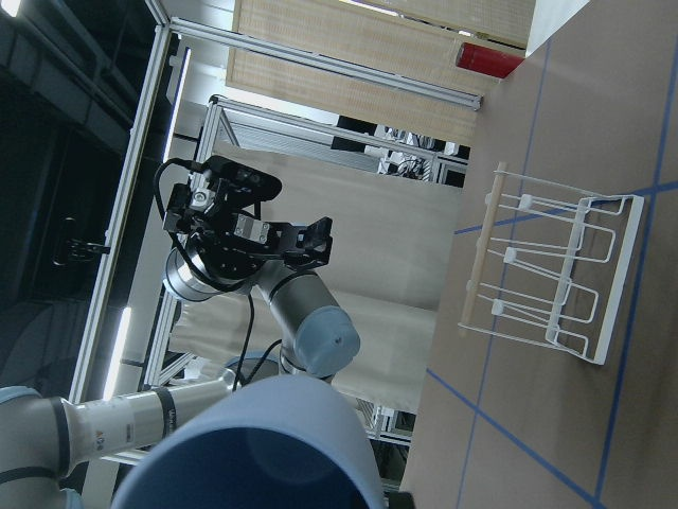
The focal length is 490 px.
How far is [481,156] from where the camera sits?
131.3 centimetres

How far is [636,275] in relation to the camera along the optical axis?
0.61 m

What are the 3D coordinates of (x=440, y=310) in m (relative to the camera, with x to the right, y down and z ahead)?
(0.284, 0.162, 1.377)

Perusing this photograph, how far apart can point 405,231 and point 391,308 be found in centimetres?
30.6

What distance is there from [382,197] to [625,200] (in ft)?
4.29

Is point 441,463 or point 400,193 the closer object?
point 441,463

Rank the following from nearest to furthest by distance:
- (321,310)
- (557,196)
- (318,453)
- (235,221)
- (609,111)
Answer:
1. (318,453)
2. (235,221)
3. (321,310)
4. (609,111)
5. (557,196)

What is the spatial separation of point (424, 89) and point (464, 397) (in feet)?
2.73

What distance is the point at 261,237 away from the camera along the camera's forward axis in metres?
0.45

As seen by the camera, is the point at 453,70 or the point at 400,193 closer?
the point at 453,70

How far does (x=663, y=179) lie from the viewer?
0.60 metres

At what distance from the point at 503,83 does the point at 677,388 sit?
0.95 metres

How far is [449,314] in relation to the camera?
1.30 m

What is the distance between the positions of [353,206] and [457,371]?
3.096 ft

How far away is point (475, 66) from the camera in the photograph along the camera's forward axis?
1268 millimetres

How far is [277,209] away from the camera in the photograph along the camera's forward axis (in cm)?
193.6

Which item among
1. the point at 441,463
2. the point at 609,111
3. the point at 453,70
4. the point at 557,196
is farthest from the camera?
the point at 453,70

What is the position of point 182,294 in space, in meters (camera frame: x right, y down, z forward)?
(-0.189, 0.050, 0.591)

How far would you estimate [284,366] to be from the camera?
683 millimetres

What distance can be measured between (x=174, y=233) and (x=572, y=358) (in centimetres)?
57.6

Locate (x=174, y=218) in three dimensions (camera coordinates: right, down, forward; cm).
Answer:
(-16.9, -3.5, 50.2)

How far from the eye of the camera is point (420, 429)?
1.33 metres

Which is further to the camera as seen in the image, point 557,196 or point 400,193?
point 400,193
